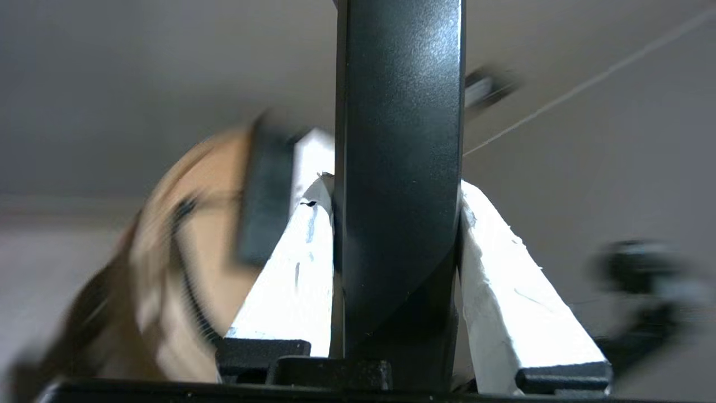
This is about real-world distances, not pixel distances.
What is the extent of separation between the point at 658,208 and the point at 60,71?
43.08 inches

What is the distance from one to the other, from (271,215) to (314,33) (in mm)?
259

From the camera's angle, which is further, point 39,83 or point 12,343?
point 12,343

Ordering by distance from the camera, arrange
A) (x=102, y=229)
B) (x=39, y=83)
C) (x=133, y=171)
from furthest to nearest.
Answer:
(x=102, y=229), (x=133, y=171), (x=39, y=83)

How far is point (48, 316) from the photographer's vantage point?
0.735 metres

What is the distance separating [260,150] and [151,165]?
31.8 centimetres

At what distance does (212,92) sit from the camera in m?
0.551

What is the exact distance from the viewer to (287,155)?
0.530 meters

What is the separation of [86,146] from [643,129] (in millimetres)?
1109

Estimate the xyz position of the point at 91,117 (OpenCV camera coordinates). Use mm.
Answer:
(-387, -120, 518)

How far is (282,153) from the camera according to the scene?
1.718 ft

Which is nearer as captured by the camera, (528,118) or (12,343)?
(12,343)

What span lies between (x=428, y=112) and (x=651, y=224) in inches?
37.09

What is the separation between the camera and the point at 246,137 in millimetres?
522

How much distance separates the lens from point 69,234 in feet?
2.630

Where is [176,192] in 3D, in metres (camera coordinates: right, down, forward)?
(-0.230, -0.012, 0.453)

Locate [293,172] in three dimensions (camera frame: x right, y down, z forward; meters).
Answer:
(-0.098, -0.043, 0.530)

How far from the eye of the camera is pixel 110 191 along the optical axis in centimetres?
72.0

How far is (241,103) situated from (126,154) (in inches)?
8.88

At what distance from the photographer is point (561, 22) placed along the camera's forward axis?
65.7 centimetres

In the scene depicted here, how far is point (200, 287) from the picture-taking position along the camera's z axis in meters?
0.425

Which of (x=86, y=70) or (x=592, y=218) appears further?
(x=592, y=218)

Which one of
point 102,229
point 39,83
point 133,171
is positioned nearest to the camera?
point 39,83
